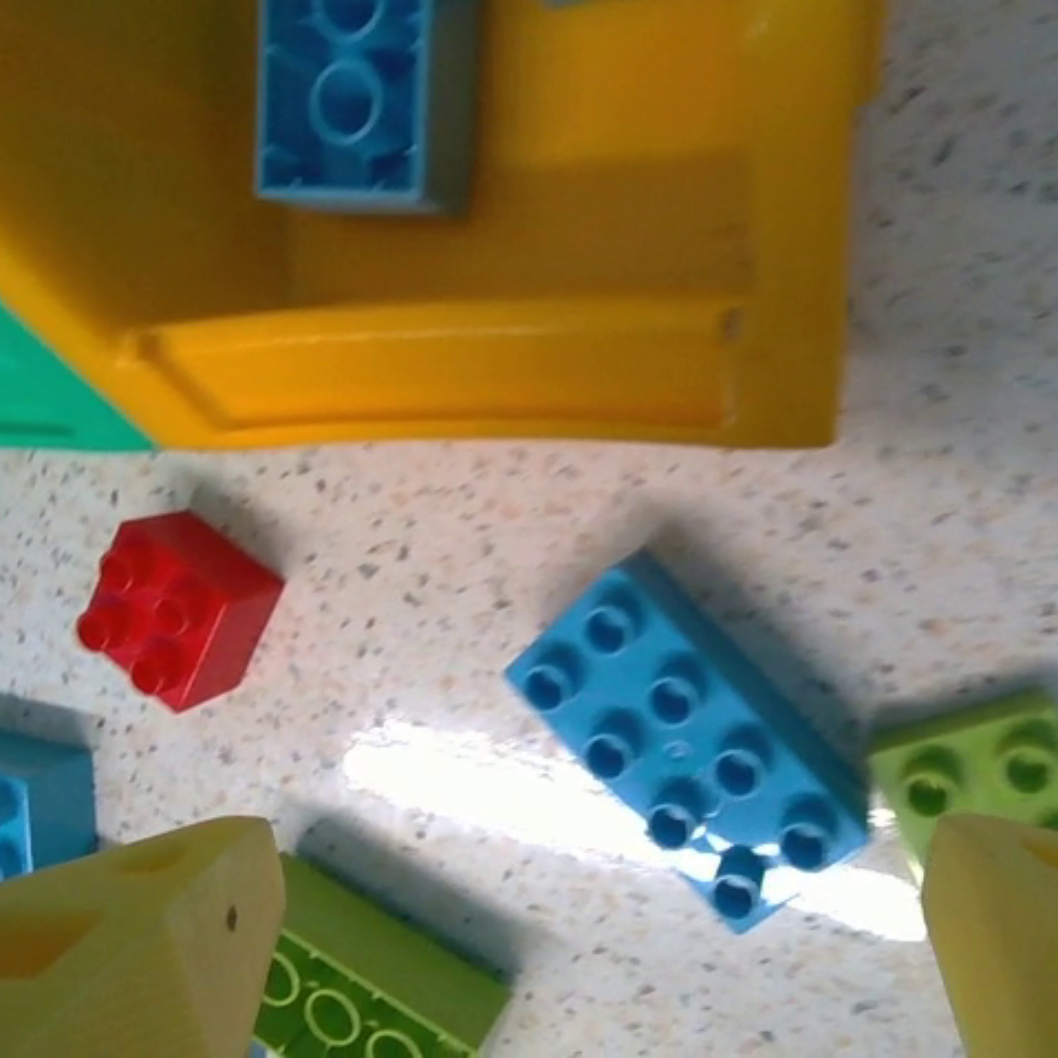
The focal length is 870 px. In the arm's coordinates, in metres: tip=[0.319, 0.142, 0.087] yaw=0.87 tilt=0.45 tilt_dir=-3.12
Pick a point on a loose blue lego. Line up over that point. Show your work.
Loose blue lego: at (686, 732)
Where the gripper would land: (700, 702)
Error right in the picture ≈ -0.002 m
Error up in the picture ≈ -0.007 m
Picture right, in the arm's axes = (cos(yaw), sin(yaw)) = (cos(0.87), sin(0.87)) = (0.645, 0.764)
Picture up, in the arm's axes = (-sin(yaw), cos(yaw)) = (-0.764, 0.645)
Move = error right * picture right + error up * picture up = -0.002 * (0.645, 0.764) + (-0.007) * (-0.764, 0.645) = (0.004, -0.006) m
Target = tip + move = (0.319, 0.142) + (0.004, -0.006) = (0.323, 0.136) m
Length of the move = sqrt(0.004^2 + (-0.006)^2) = 0.007 m
Lined up before the move (within 0.02 m)? 0.007 < 0.02, so yes
